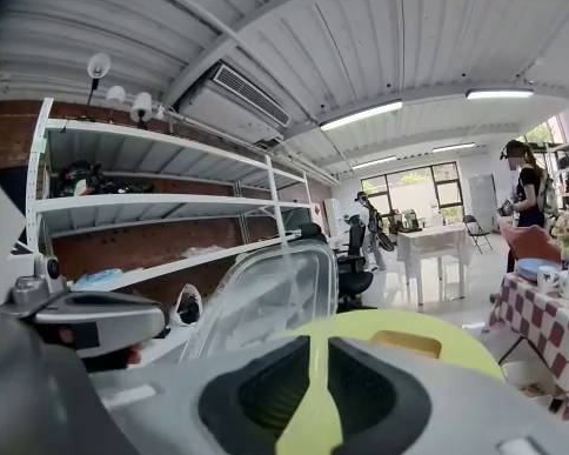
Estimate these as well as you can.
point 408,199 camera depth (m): 4.78
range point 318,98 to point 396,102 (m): 1.14
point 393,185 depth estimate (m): 4.98
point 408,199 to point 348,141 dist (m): 2.71
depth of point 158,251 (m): 1.55
